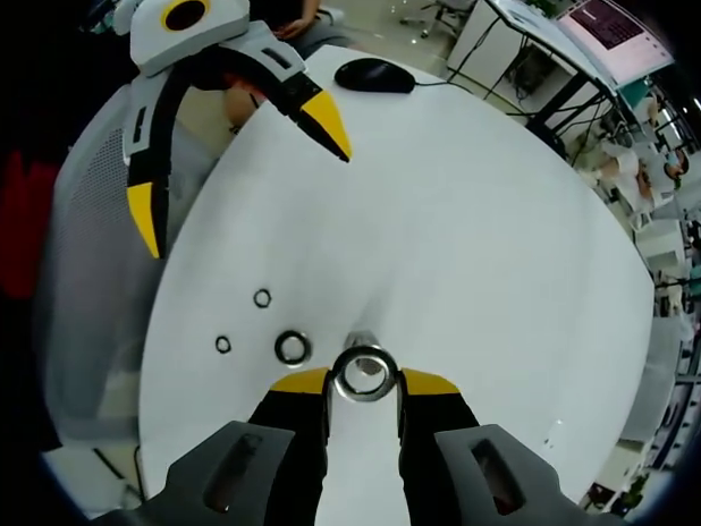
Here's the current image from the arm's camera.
Query: depth of the spot at pixel [516, 225]
Result: about 25.1 centimeters
Query: Tell me the distance from the viewpoint to the spot at pixel [343, 379].
Result: about 12.5 centimeters
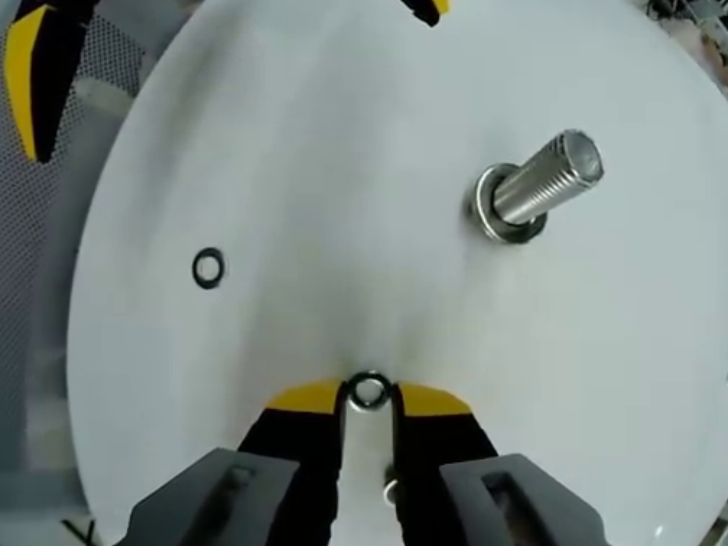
Query: depth of the spot at pixel [373, 499]
Result: about 12.2 centimeters
Query: Tell me the distance from the viewpoint to the spot at pixel [159, 123].
Result: about 13.8 centimeters
